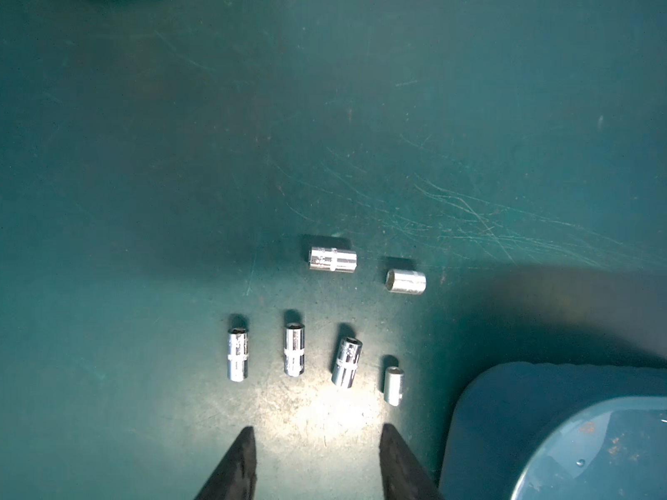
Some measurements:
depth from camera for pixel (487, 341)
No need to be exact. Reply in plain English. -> Pixel (487, 341) sits 182 millimeters from the camera.
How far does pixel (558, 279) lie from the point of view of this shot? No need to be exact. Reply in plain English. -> The distance from the camera to pixel (558, 279) is 186 millimeters.
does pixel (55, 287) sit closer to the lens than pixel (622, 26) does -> yep
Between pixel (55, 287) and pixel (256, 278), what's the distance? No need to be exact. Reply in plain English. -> Between pixel (55, 287) and pixel (256, 278), the distance is 101 millimeters.
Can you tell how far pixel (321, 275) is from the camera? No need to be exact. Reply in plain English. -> The depth at pixel (321, 275) is 158 millimeters.
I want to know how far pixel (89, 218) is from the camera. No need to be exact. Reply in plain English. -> From the viewpoint of this photo, pixel (89, 218) is 134 millimeters away.
